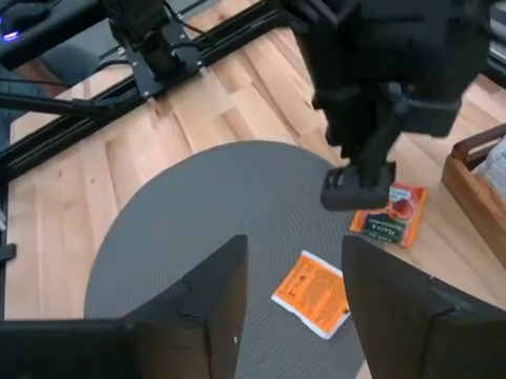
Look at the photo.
Question: How far ahead along the tool axis is the orange tea packet at (x=389, y=224) from the TCP? Tell me briefly.
Answer: I'd say 9.4 in.

Question: Figure out whether the orange tea packet at (x=389, y=224) lies left or right of the hand. Tell me briefly.
Answer: My answer: right.

